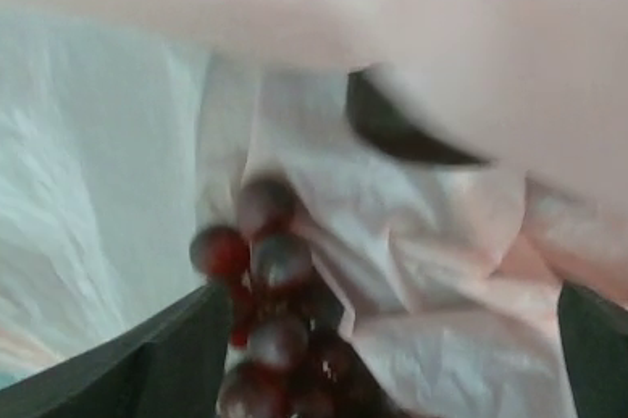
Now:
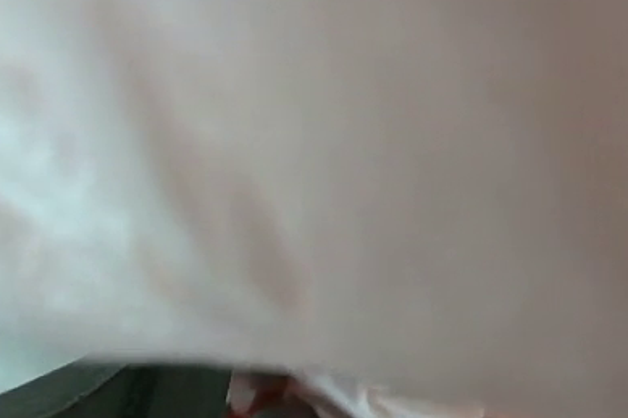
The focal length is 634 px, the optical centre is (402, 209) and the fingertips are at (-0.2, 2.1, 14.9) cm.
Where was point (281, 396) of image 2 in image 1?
[287, 226]
